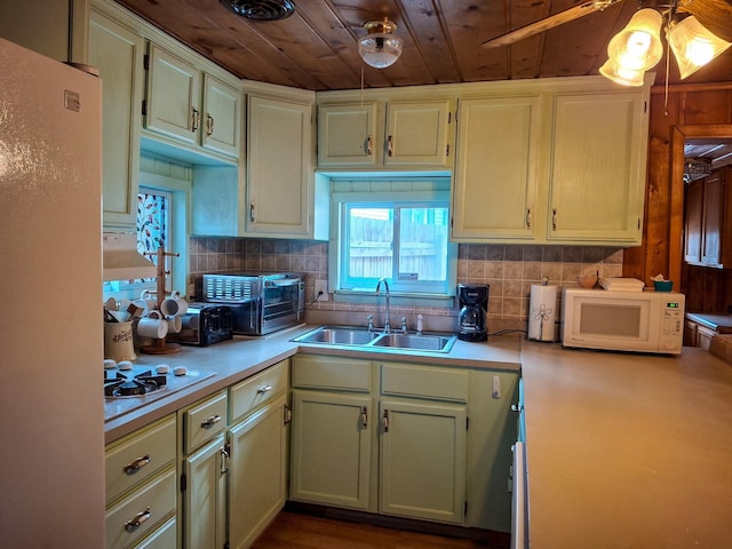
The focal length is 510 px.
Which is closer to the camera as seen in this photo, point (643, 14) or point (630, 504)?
point (630, 504)

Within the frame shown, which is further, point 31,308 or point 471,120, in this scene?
point 471,120

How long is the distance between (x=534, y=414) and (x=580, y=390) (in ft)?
1.25

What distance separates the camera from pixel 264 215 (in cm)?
274

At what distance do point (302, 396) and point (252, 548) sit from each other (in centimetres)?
69

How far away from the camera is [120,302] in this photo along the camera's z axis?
2.20 metres

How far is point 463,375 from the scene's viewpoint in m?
2.31

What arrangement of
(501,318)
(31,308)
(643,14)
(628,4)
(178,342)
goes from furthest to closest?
(501,318), (178,342), (628,4), (643,14), (31,308)

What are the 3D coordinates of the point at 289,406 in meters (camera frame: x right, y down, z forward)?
(-0.37, 0.64, 2.48)

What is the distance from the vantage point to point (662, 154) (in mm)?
2604

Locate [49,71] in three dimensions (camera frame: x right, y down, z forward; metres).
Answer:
(-0.61, -0.39, 0.98)

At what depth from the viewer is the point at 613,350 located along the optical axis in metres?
2.45

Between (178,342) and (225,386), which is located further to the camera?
(178,342)

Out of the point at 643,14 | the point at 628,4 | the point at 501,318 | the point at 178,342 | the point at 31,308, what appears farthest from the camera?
the point at 501,318

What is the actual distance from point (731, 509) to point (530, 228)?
1682mm

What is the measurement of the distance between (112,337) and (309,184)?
1.28 meters

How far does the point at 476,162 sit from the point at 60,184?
6.56 feet

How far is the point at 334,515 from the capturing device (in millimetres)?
2547

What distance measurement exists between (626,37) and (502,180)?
1.25 meters

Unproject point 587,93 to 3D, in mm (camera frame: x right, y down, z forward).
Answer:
(1060, -869, 2445)

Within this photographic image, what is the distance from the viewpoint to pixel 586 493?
105 cm

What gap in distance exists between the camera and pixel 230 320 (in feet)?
8.50

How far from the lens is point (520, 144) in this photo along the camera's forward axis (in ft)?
8.30
